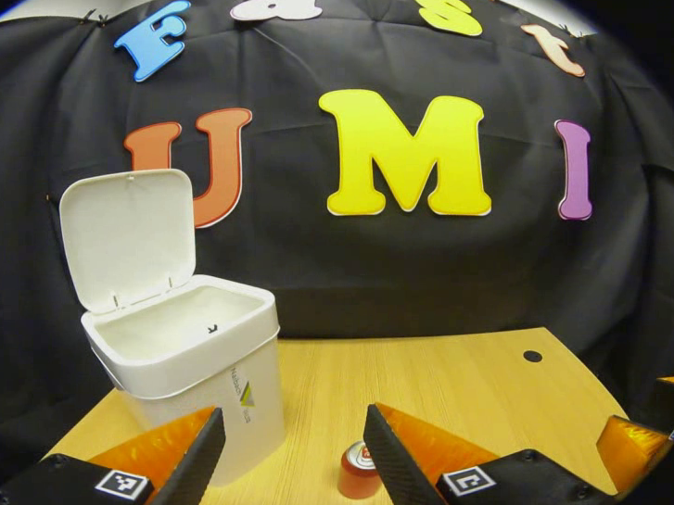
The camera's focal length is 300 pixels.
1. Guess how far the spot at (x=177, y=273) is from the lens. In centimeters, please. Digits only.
38
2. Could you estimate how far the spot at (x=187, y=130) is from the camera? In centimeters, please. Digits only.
54
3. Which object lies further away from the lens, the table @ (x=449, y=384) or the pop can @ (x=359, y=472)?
table
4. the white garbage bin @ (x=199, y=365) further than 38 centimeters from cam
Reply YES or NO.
NO.
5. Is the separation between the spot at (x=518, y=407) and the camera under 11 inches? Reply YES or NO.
NO.
